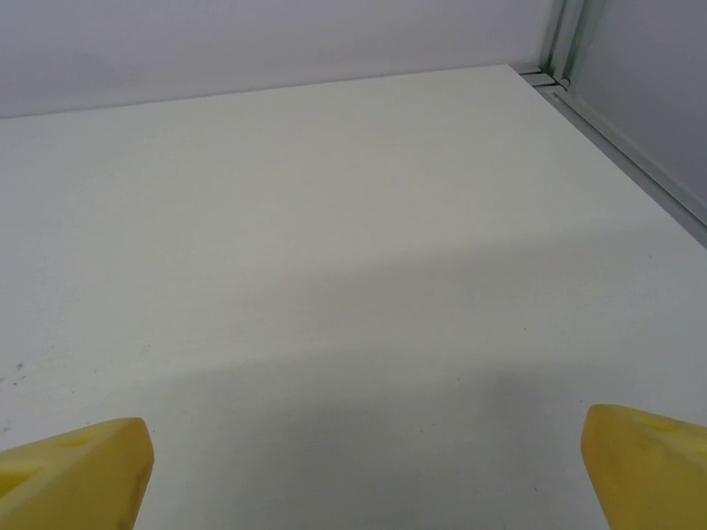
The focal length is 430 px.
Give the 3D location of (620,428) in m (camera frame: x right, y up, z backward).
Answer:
(0.050, -0.031, -0.081)

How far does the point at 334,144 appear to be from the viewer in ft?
1.00

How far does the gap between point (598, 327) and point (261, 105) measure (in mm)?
288

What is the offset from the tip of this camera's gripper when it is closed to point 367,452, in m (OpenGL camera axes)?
(0.003, -0.034, -0.066)

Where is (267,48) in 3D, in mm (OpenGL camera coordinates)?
(-77, 189, -373)

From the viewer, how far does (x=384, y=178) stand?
27.5 centimetres

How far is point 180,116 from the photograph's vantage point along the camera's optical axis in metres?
0.34

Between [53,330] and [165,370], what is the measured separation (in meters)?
0.06

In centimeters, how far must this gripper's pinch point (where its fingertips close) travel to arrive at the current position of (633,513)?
5.3

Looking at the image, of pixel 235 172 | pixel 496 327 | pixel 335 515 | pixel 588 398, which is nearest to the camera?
pixel 335 515

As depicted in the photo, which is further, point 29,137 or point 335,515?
point 29,137

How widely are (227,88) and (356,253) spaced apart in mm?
253

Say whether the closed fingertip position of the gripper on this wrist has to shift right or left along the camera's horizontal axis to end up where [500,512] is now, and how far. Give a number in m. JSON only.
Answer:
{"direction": "right", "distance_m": 0.048}

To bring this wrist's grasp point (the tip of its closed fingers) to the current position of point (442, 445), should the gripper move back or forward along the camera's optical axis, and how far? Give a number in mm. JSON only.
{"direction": "forward", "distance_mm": 66}

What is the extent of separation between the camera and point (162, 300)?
0.21 metres

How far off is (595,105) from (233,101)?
316 mm

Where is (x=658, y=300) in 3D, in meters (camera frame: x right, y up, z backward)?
(0.143, -0.017, -0.202)

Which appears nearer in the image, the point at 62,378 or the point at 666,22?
the point at 62,378

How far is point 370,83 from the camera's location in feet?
1.21

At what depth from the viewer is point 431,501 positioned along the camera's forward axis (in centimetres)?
14.7

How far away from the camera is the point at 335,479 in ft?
0.50

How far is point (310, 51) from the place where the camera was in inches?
14.96

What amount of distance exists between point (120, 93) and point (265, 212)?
23.5 cm

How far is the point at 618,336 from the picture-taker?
190mm

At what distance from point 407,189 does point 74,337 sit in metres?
0.19

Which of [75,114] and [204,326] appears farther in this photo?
[75,114]

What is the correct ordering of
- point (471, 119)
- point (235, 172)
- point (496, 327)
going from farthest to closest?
1. point (471, 119)
2. point (235, 172)
3. point (496, 327)
